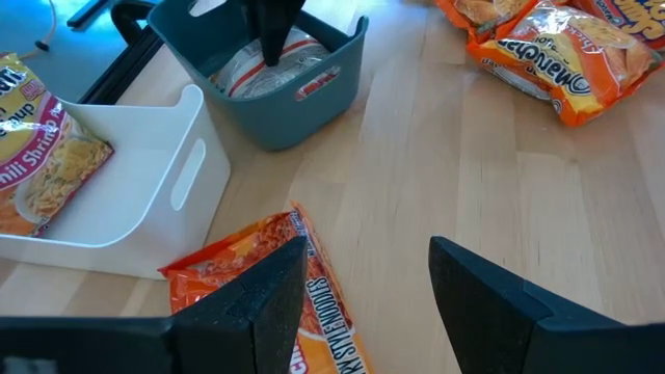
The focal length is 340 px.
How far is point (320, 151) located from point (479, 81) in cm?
18.2

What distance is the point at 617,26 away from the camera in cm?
32.4

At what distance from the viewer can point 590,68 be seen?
0.289 meters

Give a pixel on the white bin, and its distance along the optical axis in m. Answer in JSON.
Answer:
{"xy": [124, 197], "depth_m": 0.308}

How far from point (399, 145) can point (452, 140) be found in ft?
0.159

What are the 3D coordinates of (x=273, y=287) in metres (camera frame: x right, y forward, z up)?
(-0.013, 0.070, -0.020)

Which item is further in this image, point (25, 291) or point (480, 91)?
point (480, 91)

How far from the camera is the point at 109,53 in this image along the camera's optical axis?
2.013 meters

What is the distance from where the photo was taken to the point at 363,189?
0.952 feet

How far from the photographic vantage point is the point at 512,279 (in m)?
0.075

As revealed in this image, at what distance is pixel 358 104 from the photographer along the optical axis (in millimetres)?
348

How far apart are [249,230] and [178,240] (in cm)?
5.0

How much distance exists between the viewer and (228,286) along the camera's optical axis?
0.232 ft

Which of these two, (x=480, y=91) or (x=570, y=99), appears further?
(x=480, y=91)

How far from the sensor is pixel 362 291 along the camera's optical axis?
0.243 m

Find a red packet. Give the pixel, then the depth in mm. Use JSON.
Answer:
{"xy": [239, 252], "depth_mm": 239}

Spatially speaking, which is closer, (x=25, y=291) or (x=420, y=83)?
(x=25, y=291)

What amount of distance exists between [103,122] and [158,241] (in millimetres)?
169

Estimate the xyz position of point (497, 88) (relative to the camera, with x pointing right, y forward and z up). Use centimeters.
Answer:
(16.4, 33.9, 10.3)
